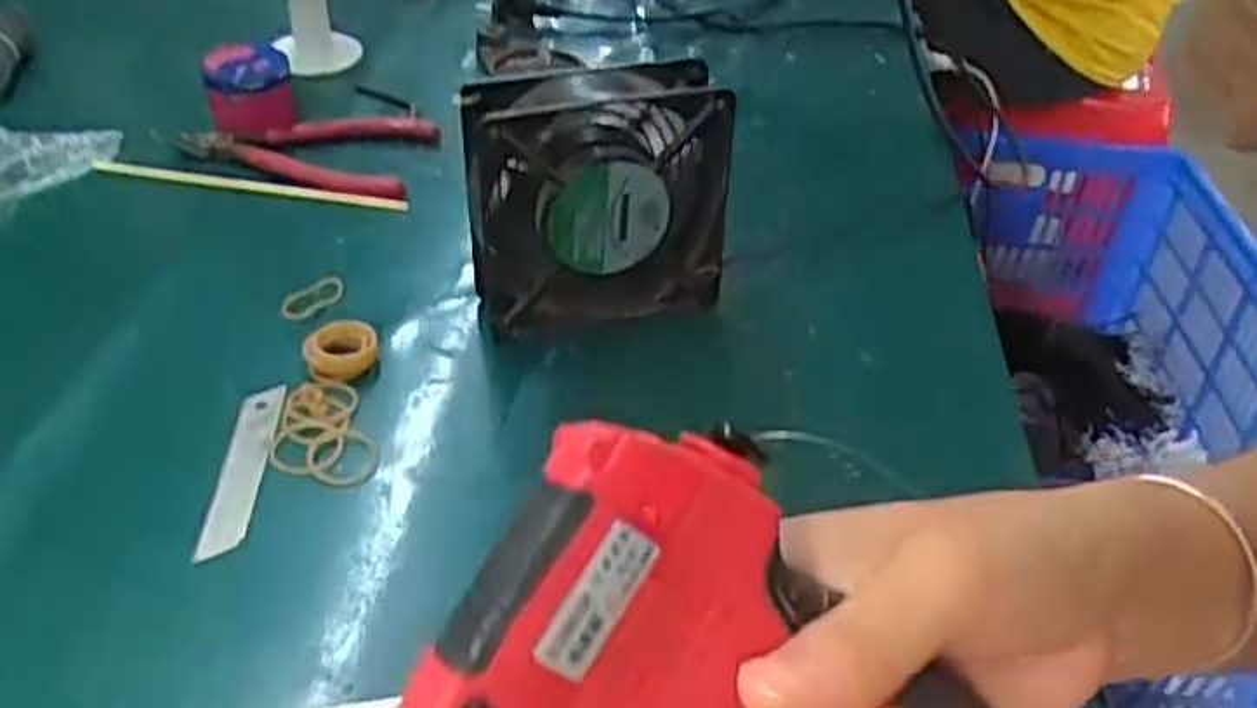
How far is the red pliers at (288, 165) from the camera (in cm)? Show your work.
Opposite edges: (168, 142), (435, 142)
True size parallel to the image plane ≈ 16.5 cm
Size in the image = 435 - 168 = 267 px
Focal length ≈ 1080 px
Distance = focal length × true size / size in the image = 1080 × 16.5 / 267 = 66.7 cm
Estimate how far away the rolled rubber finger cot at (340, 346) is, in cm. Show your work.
Opposite edges: (301, 350), (379, 350)
True size parallel to the image plane ≈ 3.7 cm
Size in the image = 379 - 301 = 78 px
Distance = focal length × true size / size in the image = 1080 × 3.7 / 78 = 51.2 cm
